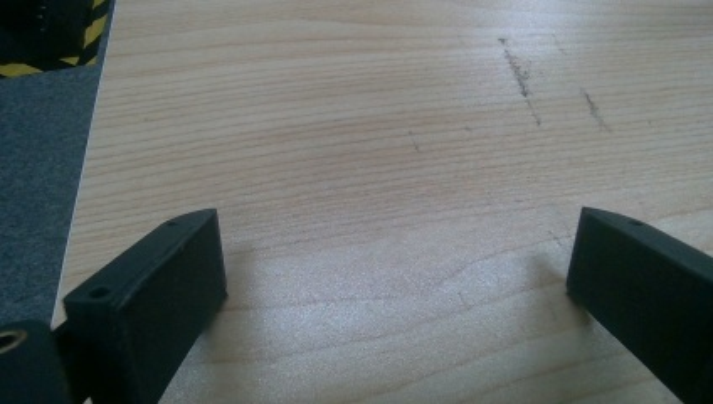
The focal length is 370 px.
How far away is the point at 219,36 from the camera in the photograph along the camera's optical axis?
0.468 ft

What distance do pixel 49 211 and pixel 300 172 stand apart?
3.062ft

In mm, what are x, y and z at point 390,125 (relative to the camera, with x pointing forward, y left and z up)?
(122, -11, 26)

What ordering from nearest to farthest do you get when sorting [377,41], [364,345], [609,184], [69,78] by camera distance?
[364,345] → [609,184] → [377,41] → [69,78]

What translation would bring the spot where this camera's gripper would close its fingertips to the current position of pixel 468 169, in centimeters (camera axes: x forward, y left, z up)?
(0.1, -2.5, 1.8)

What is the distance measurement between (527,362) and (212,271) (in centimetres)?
7.8

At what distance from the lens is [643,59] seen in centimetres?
13.5

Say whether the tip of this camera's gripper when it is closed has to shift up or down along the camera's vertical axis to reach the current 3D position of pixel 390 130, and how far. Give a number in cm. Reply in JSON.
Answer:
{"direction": "up", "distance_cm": 3.1}

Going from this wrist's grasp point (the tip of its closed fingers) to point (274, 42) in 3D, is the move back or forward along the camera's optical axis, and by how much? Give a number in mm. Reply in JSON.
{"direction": "forward", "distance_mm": 27}

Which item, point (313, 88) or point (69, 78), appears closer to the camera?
point (313, 88)

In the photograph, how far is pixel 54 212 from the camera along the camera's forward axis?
0.782 m

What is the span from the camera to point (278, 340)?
3.60 inches

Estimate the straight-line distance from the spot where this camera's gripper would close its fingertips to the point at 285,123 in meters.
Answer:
0.049

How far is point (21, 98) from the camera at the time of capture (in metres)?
0.922

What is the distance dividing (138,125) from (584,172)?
0.146 meters

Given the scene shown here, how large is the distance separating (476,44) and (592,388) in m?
0.117

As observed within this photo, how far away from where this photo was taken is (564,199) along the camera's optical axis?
10.9 cm

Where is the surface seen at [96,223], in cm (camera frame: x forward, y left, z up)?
(10.6, 7.7, -0.6)

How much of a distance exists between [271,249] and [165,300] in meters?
0.040

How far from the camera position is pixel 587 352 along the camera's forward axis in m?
0.089

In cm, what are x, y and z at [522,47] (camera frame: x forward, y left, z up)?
(13.8, -6.2, 5.8)

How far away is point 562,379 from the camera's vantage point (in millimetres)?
87

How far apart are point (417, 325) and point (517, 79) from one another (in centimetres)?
9.4

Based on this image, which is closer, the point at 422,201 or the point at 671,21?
the point at 422,201

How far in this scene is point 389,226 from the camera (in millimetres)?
106

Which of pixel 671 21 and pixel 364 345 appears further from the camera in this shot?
pixel 671 21

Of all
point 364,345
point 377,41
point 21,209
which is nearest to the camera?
point 364,345
